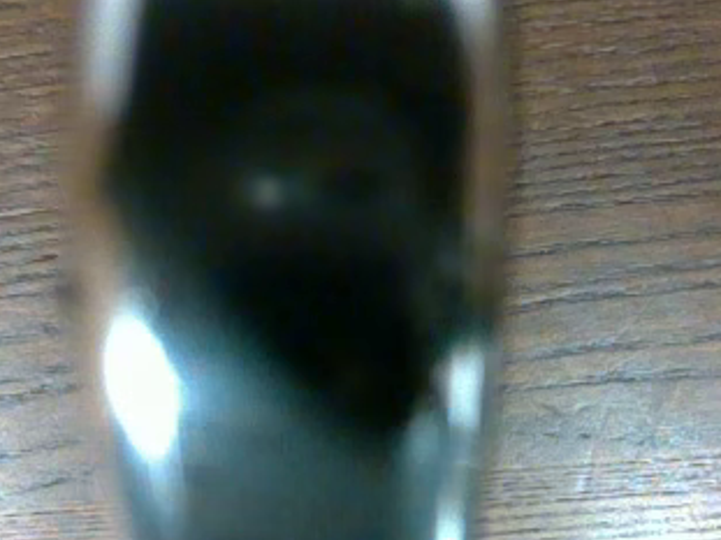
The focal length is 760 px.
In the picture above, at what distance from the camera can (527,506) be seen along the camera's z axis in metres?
0.126

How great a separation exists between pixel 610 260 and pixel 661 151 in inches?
0.67

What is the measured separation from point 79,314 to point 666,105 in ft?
0.286

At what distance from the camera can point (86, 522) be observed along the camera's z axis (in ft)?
0.397

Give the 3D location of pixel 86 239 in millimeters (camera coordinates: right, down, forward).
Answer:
(-38, -4, 104)

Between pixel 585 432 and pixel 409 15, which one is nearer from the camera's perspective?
pixel 409 15

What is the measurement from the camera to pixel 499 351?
0.115m

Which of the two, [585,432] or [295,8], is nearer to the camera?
[295,8]

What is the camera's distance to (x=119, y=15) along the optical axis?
0.313 feet

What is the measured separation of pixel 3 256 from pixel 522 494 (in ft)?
0.291

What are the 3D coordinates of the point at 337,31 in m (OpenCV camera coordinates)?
(-0.003, -0.030, 0.097)

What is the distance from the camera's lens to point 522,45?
10.0cm

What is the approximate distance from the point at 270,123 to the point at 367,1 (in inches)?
0.78

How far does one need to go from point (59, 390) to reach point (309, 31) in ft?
0.210

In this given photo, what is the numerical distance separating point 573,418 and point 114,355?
7.1 centimetres

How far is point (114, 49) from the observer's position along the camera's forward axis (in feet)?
0.317

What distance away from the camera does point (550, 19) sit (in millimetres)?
99

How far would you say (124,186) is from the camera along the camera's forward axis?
10.0cm

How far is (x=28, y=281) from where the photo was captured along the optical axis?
10.6 cm

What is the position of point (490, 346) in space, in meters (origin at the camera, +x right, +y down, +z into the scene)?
(0.020, 0.012, 0.114)
